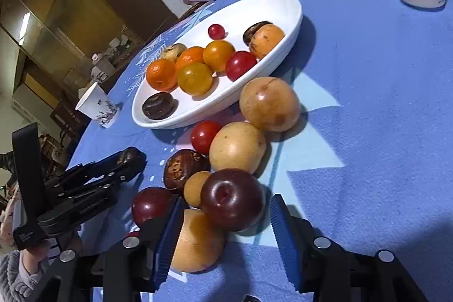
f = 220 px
true width of the dark round fruit @ (x=231, y=196):
3.8 cm
foreground pick, the dark round fruit @ (x=231, y=196) vs the paper cup @ (x=94, y=104):
The dark round fruit
